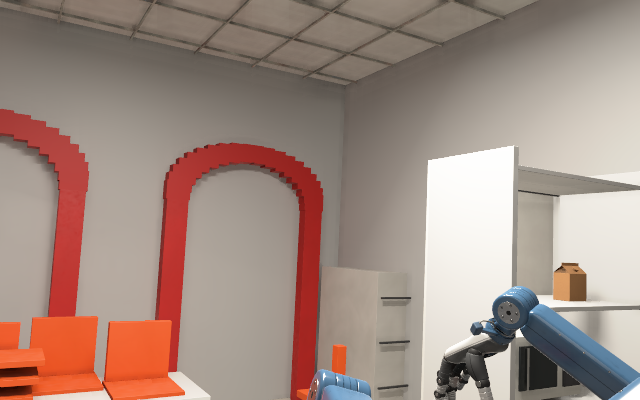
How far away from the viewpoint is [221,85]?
4895 millimetres

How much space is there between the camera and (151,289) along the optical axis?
4.489 metres

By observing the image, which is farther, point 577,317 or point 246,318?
point 246,318

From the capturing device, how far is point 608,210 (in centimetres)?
267.0

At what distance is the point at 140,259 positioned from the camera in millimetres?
4458

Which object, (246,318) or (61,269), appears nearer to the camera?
(61,269)

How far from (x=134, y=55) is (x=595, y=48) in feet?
11.422

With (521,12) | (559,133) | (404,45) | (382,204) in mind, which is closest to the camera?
(559,133)

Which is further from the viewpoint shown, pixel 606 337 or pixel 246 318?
pixel 246 318

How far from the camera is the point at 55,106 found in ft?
13.773

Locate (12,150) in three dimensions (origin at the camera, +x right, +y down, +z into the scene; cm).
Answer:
(-231.5, -37.3, 403.5)

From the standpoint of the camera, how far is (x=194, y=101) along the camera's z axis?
15.616 ft

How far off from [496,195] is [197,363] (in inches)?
133.08

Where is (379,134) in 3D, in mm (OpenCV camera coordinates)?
(552, -608, 4977)

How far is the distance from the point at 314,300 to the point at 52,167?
2.522 meters

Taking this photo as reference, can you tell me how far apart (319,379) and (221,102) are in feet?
14.283

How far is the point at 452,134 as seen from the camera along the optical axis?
13.574ft

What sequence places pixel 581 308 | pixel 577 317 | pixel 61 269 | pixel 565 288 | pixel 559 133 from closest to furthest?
pixel 581 308 < pixel 565 288 < pixel 577 317 < pixel 559 133 < pixel 61 269

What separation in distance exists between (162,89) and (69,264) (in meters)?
1.641

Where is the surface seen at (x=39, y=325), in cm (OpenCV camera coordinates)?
(-156.1, 69.8, 298.3)

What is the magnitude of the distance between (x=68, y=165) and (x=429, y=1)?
2895 mm

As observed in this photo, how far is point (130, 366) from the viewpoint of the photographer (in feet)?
9.821

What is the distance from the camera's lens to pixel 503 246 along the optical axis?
2102 millimetres
